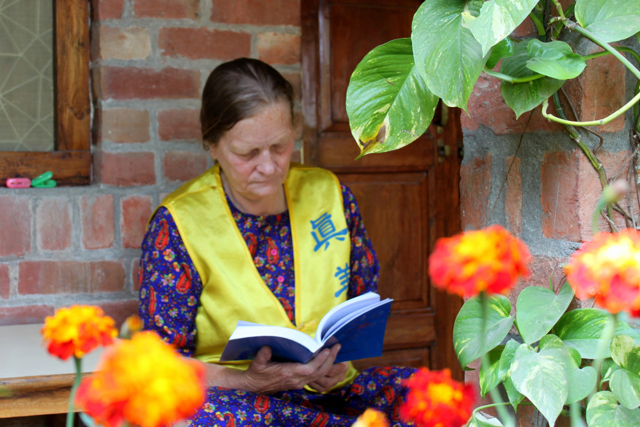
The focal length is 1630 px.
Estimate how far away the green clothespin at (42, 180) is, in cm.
377.0
